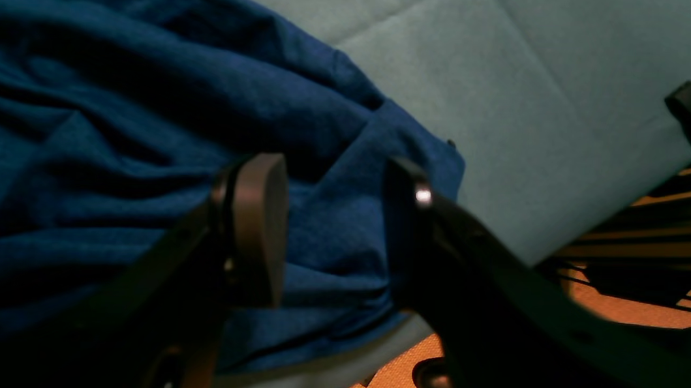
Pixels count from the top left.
what depth is the t-shirt at 76,129 at
I need it in mm. Answer: 157
Estimate, in the real 3D scene, the distance from pixel 11,208 to pixel 586,122. I need it in mm. Answer: 304
